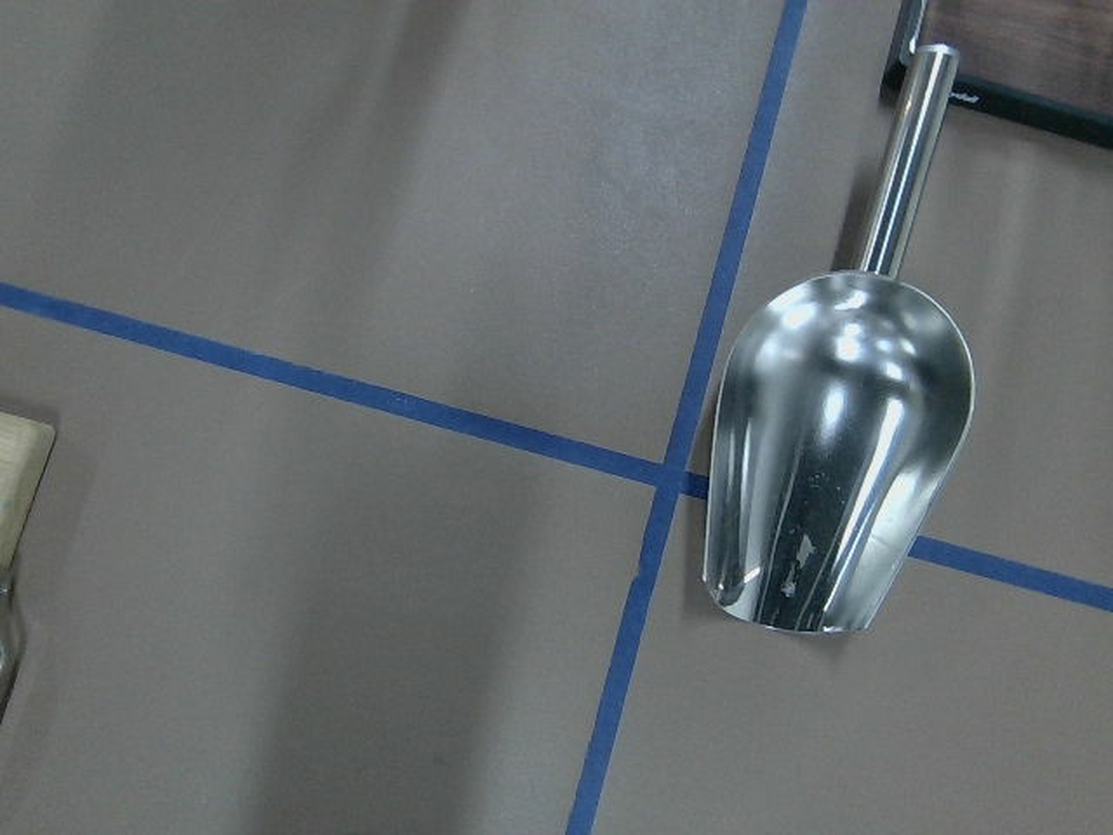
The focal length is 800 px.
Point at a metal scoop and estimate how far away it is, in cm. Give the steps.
Pixel: (835, 453)
Edge pixels: (774, 298), (975, 398)
Apparent size = √((975 − 774)² + (398 − 298)²) = 225 px
Real size ≈ 8.5 cm
Depth = focal length × real size / apparent size = 800 × 8.5 / 225 = 30.2 cm
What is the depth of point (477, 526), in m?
0.343
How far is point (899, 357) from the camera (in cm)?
30.9
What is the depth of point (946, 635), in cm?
34.0
